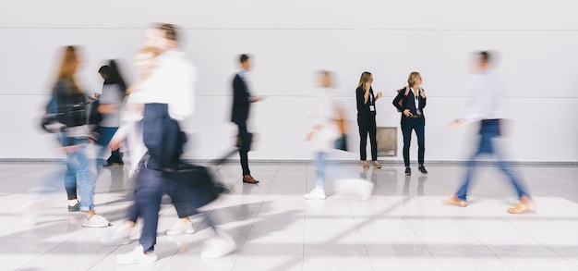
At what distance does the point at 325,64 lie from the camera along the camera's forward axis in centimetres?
1064

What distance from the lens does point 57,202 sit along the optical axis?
661 centimetres

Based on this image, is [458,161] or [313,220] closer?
[313,220]

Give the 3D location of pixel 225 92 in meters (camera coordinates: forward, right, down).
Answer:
(10.66, -1.18, -0.81)

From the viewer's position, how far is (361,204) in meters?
6.61

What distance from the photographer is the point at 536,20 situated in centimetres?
1057

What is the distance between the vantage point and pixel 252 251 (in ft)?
15.0

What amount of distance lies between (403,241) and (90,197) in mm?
2983

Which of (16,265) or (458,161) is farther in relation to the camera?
(458,161)

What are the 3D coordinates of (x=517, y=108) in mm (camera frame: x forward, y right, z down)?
(10695, 4280, -501)

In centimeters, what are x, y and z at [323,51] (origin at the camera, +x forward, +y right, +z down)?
(1062, 64, -156)

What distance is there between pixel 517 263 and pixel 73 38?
9.06 meters

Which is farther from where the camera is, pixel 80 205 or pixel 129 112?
pixel 80 205

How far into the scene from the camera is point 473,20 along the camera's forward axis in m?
10.6

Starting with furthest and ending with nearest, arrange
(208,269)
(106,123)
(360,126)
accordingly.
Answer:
(360,126) → (106,123) → (208,269)

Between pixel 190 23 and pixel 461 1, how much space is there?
504 centimetres

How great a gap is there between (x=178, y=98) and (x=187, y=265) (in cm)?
122

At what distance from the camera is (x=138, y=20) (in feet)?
35.0

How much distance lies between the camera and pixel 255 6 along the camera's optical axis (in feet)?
34.8

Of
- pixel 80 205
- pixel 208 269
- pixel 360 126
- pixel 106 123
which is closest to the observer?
pixel 208 269

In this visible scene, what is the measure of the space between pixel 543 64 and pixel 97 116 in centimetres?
825

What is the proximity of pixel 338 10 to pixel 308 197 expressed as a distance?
4750 mm

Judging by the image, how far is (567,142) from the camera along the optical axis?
1075cm
